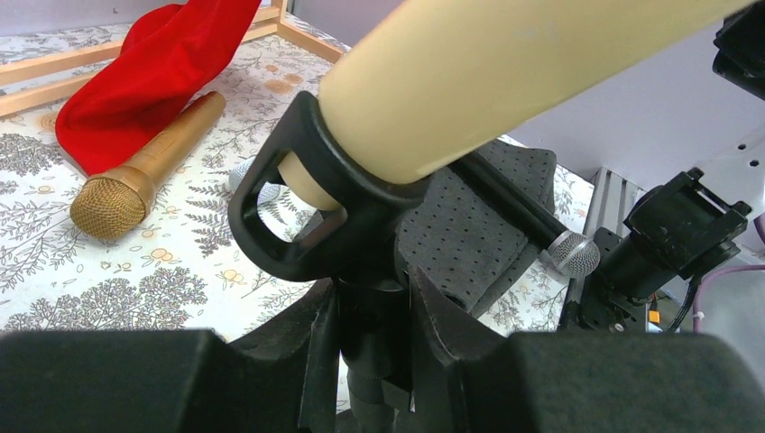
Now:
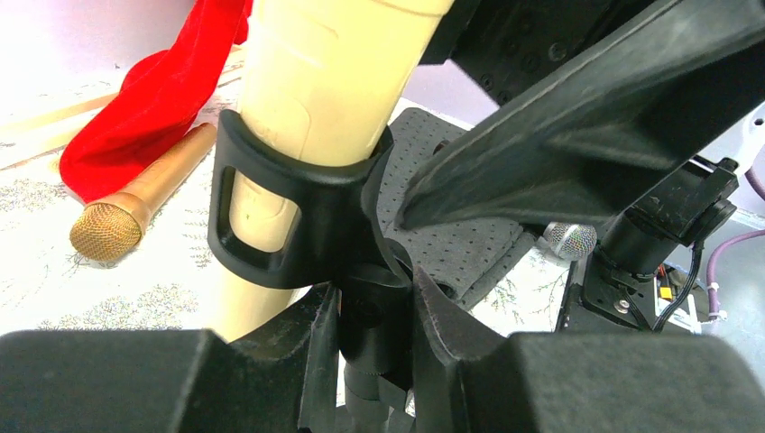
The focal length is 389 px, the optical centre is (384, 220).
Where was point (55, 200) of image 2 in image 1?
[49, 163]
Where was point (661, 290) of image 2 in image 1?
[650, 313]
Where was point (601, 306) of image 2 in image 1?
[596, 327]
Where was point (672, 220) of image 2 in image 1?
[676, 252]
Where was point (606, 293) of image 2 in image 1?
[602, 315]
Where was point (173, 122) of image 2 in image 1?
[184, 88]
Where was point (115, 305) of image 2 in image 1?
[116, 288]
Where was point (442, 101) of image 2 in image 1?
hidden
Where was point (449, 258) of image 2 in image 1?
[459, 267]
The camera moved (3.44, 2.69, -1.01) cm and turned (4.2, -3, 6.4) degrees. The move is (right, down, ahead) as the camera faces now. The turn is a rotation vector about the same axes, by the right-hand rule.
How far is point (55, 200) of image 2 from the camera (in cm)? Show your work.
Match in image 1: (49, 163)
Lens distortion: small
With the camera's turn undone = (49, 163) rotated by (-4.2, 3, -6.4) degrees = (82, 228)
Disparity in y = 228 - 200 = 28 px
Pixels from centre = 228 - 220 = 8 px
Depth = (focal length * move down - pixels from centre * move ahead) / disparity = (389 * 2.69 - 8 * (-1.01)) / 28 = (1046.41 - (-8.08)) / 28 = 1054.49 / 28 = 37.7 cm
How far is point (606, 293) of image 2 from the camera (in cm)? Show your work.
Match in image 1: (602, 315)
Lens distortion: small
With the camera's turn undone = (602, 315) rotated by (-4.2, 3, -6.4) degrees = (646, 322)
Disparity in x = 646 - 606 = 40 px
Pixels from centre = 646 - 384 = 262 px
Depth = (focal length * move right - pixels from centre * move ahead) / disparity = (389 * 3.44 - 262 * (-1.01)) / 40 = (1338.16 - (-264.62)) / 40 = 1602.78 / 40 = 40.1 cm
